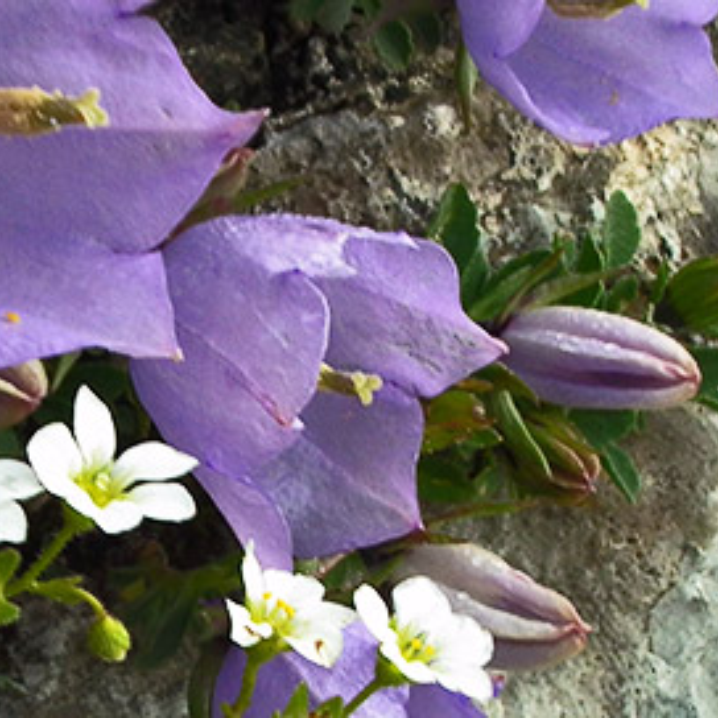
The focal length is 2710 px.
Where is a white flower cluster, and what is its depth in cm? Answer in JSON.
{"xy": [11, 481], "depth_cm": 17.1}
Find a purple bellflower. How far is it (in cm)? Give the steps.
Location: (307, 376)
Edge pixels: (302, 555), (312, 220)
Size in pixels = sqrt((312 - 302)^2 + (555 - 220)^2) = 335 px
Real size ≈ 2.3 cm
Depth = focal length * real size / size in pixels = 2710 * 2.3 / 335 = 18.6 cm
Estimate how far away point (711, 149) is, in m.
0.261
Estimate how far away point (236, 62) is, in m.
0.231
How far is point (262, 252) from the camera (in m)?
0.185
